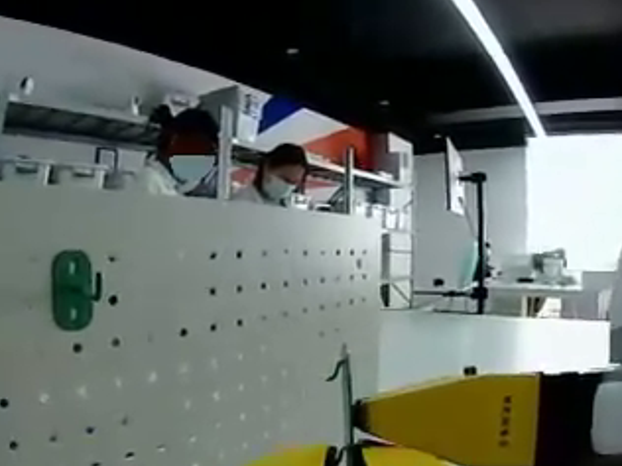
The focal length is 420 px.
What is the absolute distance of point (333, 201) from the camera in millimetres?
4000

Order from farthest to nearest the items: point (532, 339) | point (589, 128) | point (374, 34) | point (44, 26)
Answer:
point (589, 128) > point (374, 34) > point (44, 26) > point (532, 339)

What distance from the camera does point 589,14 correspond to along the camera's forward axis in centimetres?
257.0

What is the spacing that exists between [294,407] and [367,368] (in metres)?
0.130

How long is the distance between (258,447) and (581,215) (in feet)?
17.839

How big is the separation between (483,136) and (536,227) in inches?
55.73

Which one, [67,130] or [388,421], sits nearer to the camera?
[388,421]

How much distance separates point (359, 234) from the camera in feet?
1.451

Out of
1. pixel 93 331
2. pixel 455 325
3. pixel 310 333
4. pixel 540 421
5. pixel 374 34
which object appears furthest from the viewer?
pixel 374 34

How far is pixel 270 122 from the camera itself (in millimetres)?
3941

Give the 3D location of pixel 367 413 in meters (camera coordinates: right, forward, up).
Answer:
(0.014, 0.103, -0.048)

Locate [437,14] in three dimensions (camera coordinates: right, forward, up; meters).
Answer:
(0.991, 2.915, 1.772)

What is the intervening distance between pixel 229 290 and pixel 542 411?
0.797 feet

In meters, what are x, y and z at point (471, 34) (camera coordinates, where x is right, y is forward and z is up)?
(1.373, 3.159, 1.759)

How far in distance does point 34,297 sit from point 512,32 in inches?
155.36

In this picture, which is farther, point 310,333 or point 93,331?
point 310,333

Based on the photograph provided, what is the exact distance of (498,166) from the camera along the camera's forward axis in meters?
5.173

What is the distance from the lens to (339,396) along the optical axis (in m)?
0.412

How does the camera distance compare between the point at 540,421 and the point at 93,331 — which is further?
the point at 93,331

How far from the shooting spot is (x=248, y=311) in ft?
1.024

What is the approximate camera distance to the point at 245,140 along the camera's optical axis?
2.983m

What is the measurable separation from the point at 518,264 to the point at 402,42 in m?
2.359

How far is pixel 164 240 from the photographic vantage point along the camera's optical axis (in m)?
0.255
